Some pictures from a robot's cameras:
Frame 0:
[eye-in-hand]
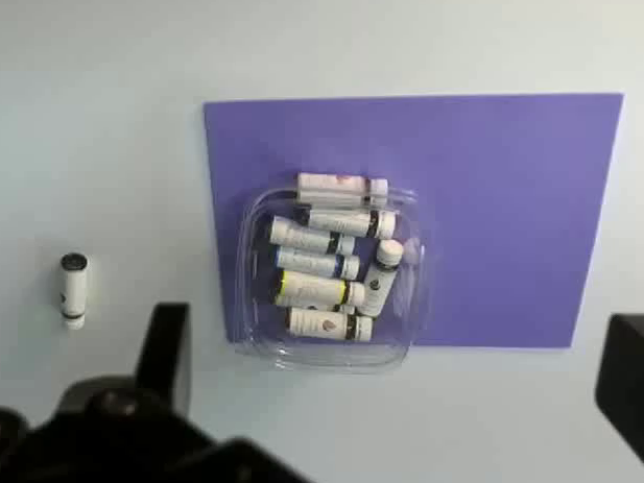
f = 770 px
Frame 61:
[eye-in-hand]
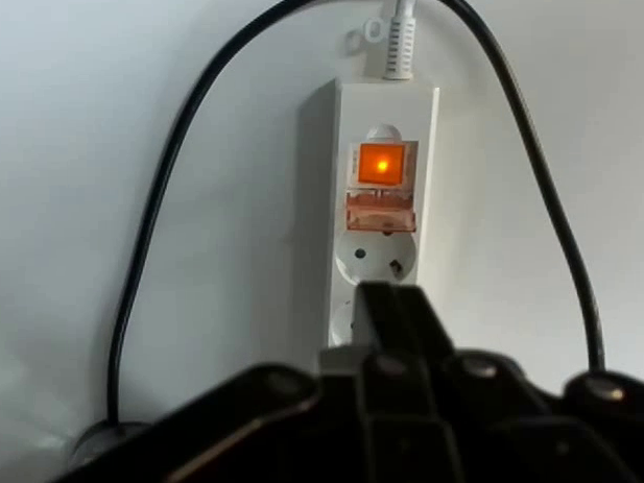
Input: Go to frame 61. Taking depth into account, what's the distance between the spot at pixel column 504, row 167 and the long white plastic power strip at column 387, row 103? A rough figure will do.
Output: Somewhere around 85 millimetres.
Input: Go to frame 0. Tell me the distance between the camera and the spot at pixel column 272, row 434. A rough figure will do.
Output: Roughly 846 millimetres.
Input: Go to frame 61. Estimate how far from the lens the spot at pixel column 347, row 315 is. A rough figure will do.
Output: Somewhere near 404 millimetres.
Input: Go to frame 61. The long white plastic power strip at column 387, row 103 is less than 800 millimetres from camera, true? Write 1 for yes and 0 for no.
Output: 1
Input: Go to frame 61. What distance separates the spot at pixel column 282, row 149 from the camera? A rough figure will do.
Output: Roughly 418 millimetres.
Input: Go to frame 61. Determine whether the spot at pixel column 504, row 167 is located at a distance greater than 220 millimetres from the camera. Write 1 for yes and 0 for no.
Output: 1
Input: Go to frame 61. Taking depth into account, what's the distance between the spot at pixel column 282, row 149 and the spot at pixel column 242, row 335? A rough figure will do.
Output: Roughly 115 millimetres.
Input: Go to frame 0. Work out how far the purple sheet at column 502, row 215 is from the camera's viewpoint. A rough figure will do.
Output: Depth: 679 millimetres.
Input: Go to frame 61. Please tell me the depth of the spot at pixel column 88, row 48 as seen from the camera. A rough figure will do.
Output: 405 millimetres from the camera.
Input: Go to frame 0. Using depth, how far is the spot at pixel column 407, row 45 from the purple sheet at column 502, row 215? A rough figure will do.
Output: Just about 178 millimetres.
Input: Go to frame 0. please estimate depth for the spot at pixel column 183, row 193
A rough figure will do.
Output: Its depth is about 669 millimetres.
